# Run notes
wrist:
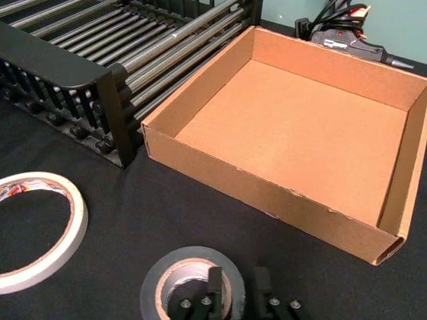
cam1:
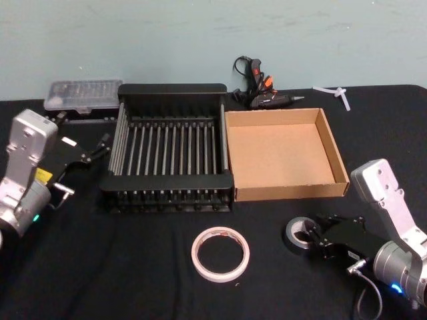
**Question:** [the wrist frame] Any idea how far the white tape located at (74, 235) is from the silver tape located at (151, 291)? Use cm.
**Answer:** 7.1

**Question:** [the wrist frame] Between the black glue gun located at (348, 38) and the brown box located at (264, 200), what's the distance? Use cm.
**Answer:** 25.4

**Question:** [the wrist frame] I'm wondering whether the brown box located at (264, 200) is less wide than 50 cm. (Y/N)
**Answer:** Y.

